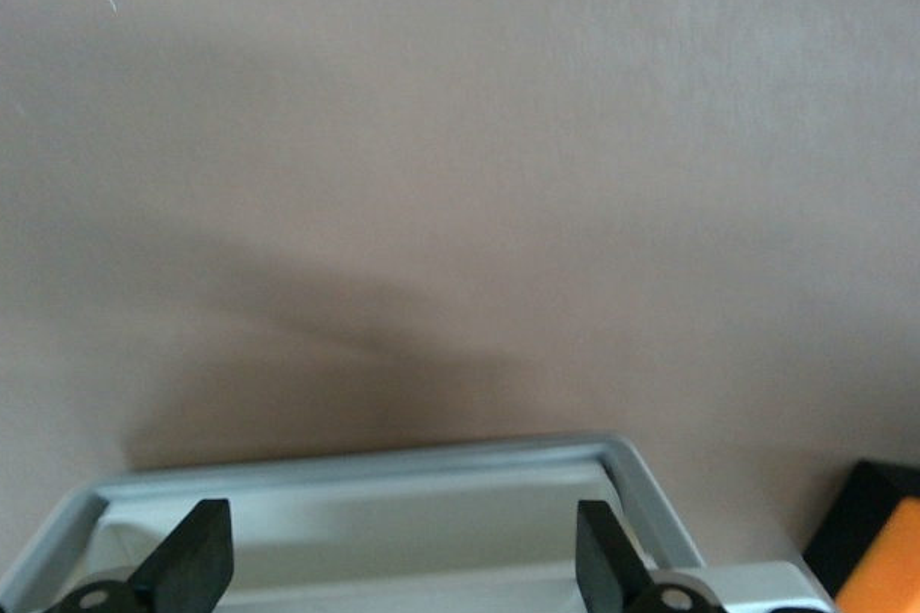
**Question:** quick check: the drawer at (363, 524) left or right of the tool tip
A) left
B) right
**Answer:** A

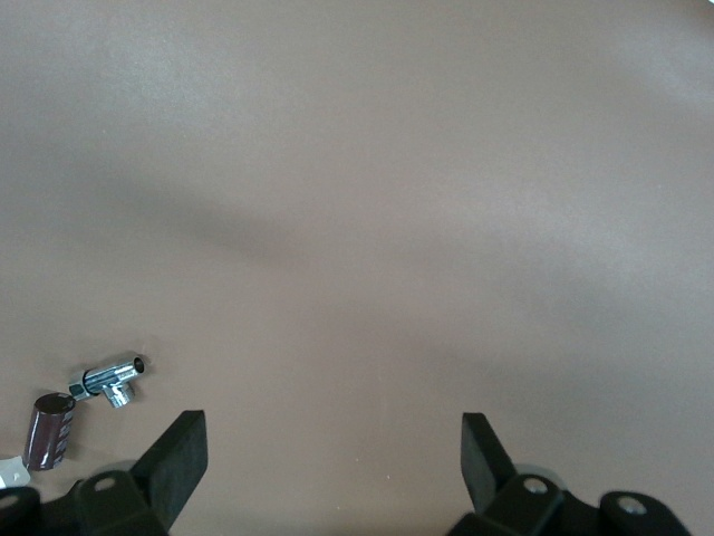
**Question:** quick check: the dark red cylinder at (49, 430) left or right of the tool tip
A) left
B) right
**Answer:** A

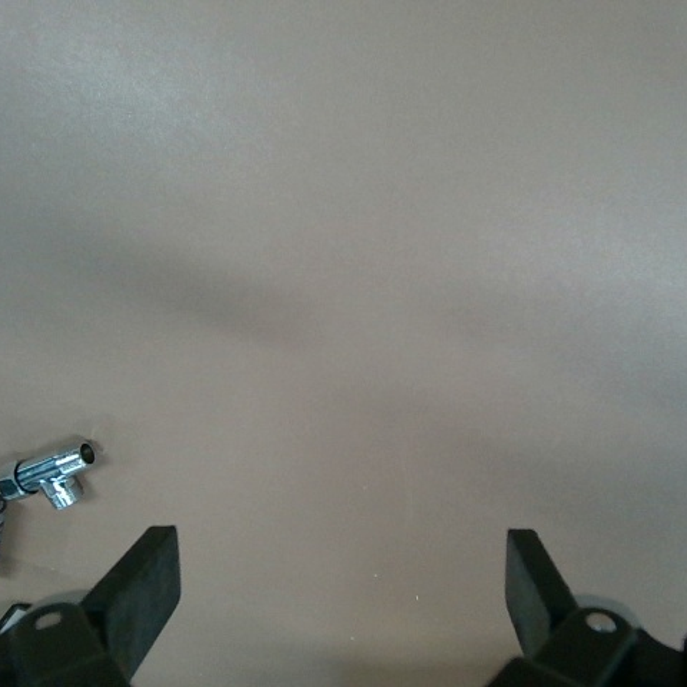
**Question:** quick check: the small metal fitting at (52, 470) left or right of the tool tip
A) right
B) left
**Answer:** B

